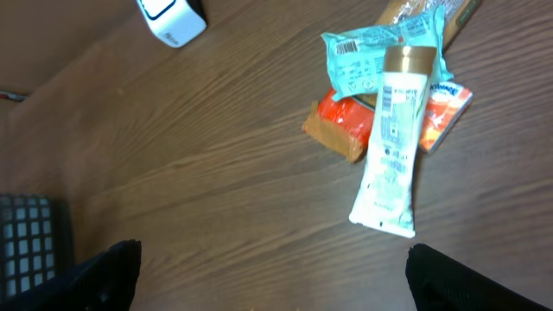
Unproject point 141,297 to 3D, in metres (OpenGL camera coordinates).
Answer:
(-0.253, -0.273, -0.529)

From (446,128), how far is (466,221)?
10.4cm

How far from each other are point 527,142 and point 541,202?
0.201 feet

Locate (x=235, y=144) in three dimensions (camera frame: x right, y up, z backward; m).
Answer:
(-0.063, 0.016, -0.459)

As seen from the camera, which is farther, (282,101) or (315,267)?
(282,101)

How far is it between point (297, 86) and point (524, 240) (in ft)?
1.040

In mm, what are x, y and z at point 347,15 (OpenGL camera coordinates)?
(103, 195, -390)

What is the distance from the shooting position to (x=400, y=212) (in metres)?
0.315

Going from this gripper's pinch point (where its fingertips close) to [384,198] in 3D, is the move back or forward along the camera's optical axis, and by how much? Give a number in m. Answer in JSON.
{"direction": "forward", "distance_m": 0.227}

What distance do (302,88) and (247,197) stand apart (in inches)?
7.31

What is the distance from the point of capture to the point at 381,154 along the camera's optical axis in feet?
1.017

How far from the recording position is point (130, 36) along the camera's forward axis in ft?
2.046

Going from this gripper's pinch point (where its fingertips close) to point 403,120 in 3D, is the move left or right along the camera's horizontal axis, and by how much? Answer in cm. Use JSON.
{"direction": "right", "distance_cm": 12.9}

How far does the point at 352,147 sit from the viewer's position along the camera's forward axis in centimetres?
34.6

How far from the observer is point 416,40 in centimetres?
29.3

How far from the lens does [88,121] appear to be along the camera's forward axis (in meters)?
0.672

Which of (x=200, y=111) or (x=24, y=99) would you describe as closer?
(x=200, y=111)

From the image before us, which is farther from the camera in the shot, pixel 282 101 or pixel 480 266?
pixel 282 101

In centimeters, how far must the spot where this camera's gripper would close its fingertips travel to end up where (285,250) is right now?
32.2

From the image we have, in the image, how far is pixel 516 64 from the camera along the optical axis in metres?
0.296

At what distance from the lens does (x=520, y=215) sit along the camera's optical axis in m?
0.282

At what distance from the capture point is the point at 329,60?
0.336m

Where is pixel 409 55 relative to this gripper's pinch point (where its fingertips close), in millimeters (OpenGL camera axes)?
(128, 128, -168)

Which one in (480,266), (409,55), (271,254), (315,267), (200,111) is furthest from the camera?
(200,111)

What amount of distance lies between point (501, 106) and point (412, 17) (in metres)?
0.135

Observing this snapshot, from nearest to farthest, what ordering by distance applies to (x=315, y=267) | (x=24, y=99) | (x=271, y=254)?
1. (x=315, y=267)
2. (x=271, y=254)
3. (x=24, y=99)

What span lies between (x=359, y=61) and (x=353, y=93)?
3.6cm
